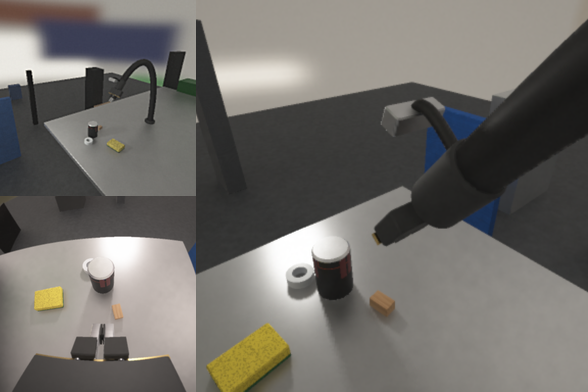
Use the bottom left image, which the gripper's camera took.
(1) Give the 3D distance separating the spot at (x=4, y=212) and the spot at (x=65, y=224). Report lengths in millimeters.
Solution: 1230 mm
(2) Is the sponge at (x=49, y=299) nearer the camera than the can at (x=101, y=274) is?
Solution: no
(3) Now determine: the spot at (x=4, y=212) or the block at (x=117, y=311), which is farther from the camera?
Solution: the spot at (x=4, y=212)
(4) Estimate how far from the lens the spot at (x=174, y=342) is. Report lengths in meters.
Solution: 0.333 m
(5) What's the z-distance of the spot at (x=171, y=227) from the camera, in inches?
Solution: 66.7 in
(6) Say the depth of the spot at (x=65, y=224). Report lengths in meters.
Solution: 1.918 m
